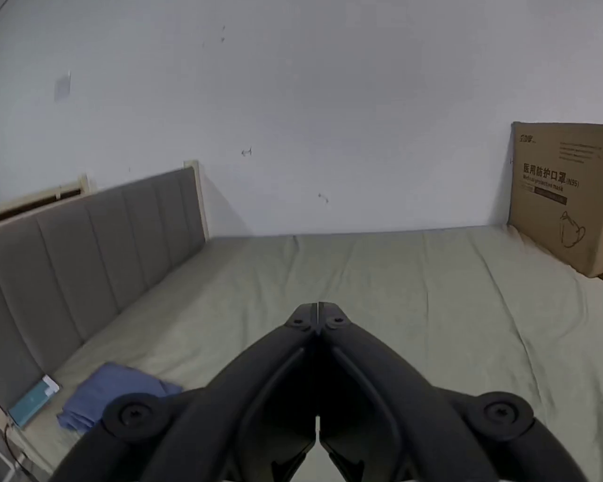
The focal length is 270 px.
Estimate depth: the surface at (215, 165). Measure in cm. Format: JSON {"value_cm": 117.1}
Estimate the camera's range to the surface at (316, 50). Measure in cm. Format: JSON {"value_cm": 91.8}
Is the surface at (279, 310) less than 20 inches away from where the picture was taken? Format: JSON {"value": false}
